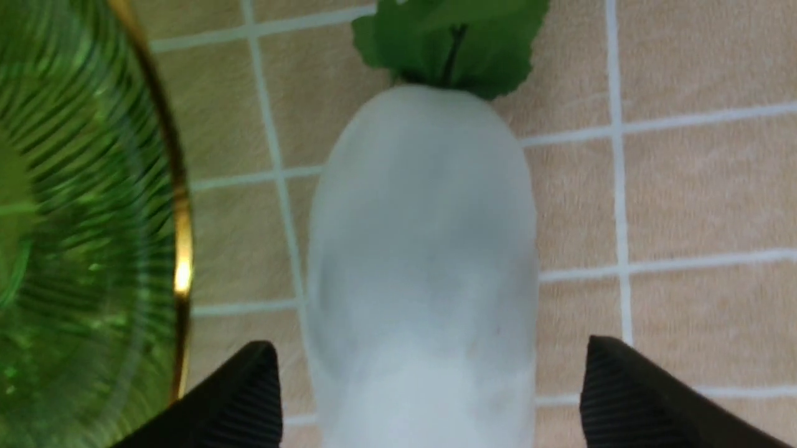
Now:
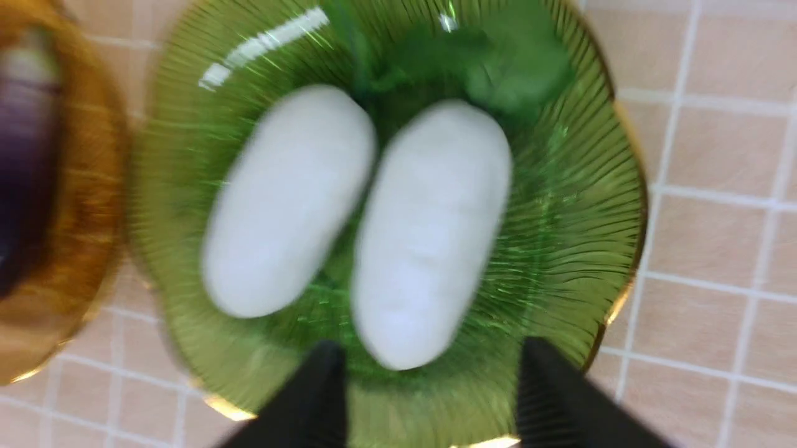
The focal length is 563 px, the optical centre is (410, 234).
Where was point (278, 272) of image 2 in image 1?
out of view
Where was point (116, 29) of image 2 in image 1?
out of view
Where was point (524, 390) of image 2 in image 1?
on the gripper
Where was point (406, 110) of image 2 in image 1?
out of view
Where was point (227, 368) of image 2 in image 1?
out of view
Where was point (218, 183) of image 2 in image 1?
out of view
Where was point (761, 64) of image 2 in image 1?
out of view
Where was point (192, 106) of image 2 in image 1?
out of view
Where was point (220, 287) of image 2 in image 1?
out of view
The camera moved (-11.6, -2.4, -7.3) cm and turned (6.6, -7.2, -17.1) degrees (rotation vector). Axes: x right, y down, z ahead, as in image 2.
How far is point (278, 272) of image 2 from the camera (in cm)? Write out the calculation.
In image 1: out of view, so can't triangulate
Depth ~ 24.7 cm
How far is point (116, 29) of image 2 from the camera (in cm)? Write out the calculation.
In image 1: out of view, so can't triangulate
Depth ~ 30.3 cm
